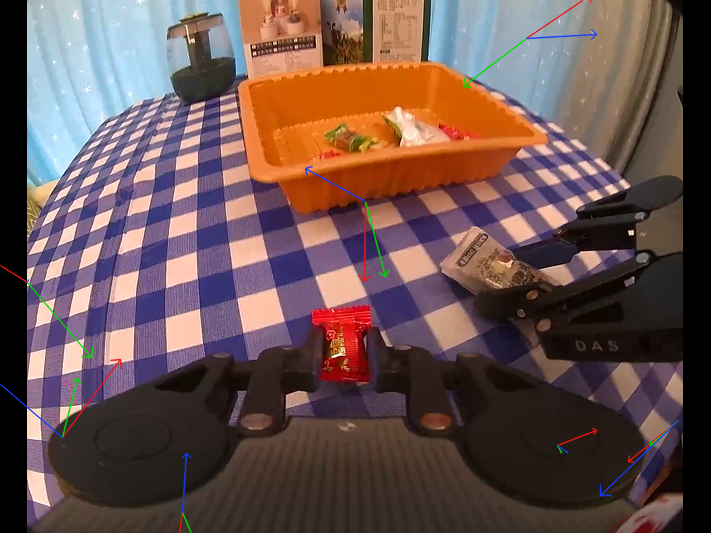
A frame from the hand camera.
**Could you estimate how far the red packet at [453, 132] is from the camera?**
about 28.8 centimetres

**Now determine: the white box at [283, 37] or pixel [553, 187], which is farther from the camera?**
the white box at [283, 37]

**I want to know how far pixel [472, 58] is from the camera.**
about 69.5 centimetres

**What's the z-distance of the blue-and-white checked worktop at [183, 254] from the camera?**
about 22.5 centimetres

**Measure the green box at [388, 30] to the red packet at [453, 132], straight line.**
about 24.5 centimetres

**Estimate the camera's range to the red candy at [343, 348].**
about 14.5 centimetres

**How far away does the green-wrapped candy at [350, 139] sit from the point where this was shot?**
about 30.2 centimetres

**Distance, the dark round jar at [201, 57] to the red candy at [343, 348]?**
about 56.0 centimetres

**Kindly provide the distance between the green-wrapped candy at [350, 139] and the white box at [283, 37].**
about 28.4 centimetres

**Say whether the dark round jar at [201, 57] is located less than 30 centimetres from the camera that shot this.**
no

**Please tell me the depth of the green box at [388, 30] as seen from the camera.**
about 37.6 centimetres

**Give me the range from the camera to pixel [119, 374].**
about 15.6 centimetres

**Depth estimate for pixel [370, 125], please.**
about 35.0 centimetres

